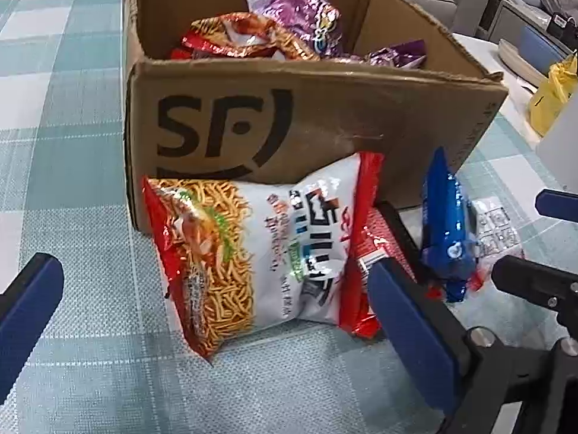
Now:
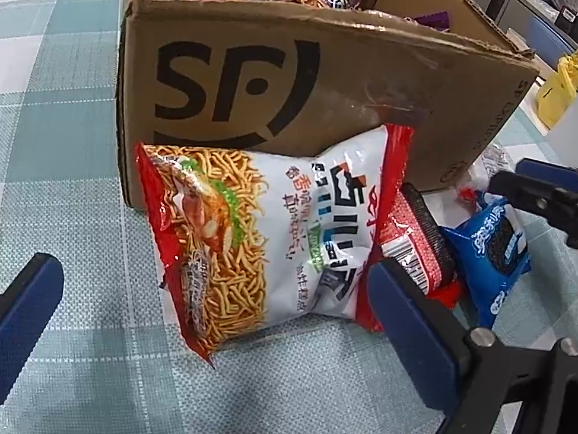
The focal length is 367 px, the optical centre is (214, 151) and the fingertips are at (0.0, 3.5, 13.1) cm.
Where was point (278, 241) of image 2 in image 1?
[262, 256]
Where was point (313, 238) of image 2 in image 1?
[293, 253]
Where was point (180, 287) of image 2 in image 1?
[182, 297]
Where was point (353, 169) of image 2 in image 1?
[326, 194]
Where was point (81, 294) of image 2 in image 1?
[96, 306]
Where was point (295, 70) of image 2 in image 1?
[273, 113]
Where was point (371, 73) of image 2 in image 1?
[342, 110]
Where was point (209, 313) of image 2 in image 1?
[206, 318]
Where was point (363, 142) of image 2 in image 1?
[337, 169]
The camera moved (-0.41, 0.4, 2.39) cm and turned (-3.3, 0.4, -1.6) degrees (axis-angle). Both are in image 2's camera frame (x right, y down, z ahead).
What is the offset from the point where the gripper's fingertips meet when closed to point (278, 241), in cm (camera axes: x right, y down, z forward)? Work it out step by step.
Same point in image 1: (262, 256)
Lens distortion: small
Corrected for the turn = (262, 256) rotated by (3.3, -0.4, 1.6) degrees = (256, 235)
Shift in x = 256 - 278 = -22 px
Pixels from centre = 256 - 214 = 42 px
Depth = (focal length × move right - pixels from centre × move ahead) / shift = (367 × (-0.41) - 42 × 2.39) / (-22) = (-150.47 - 100.38) / (-22) = -250.85 / (-22) = 11.4 cm
Right of the camera = (x - centre x) × depth / focal length = (278 - 214) × 11.4 / 367 = 2.0 cm
Down from the camera = (y - centre y) × depth / focal length = (241 - 151) × 11.4 / 367 = 2.8 cm
Offset = (right, down, depth) - fingertips = (2.0, 2.8, 11.4) - (0.0, 3.5, 13.1) = (2.0, -0.7, -1.7) cm
Would closing now pinch that exact spot? maybe
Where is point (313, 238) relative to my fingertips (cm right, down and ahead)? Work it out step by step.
Same point in image 1: (293, 253)
Lens distortion: small
Corrected for the turn = (293, 253) rotated by (3.3, -0.4, 1.6) degrees = (287, 233)
Shift in x = 287 - 313 = -26 px
Pixels from centre = 287 - 214 = 73 px
Depth = (focal length × move right - pixels from centre × move ahead) / shift = (367 × (-0.41) - 73 × 2.39) / (-26) = (-150.47 - 174.47) / (-26) = -324.94 / (-26) = 12.5 cm
Right of the camera ≈ 3.5 cm
Down from the camera ≈ 3.1 cm
Offset = (right, down, depth) - fingertips = (3.5, 3.1, 12.5) - (0.0, 3.5, 13.1) = (3.5, -0.4, -0.6) cm
Would closing now pinch that exact spot? maybe
